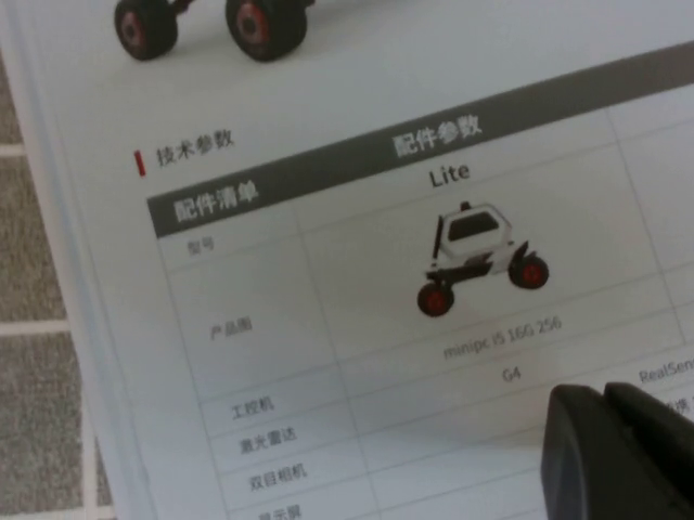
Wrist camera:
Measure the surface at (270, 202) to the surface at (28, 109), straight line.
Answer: I get 6.4 cm.
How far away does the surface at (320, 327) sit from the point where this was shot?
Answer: Approximately 15.9 cm.
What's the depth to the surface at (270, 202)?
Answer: It's 16.3 cm away.
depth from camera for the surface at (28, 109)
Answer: I'd say 16.4 cm.
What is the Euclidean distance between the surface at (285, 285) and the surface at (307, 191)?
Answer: My estimate is 2.4 cm.
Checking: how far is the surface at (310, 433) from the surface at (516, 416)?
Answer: 4.9 cm
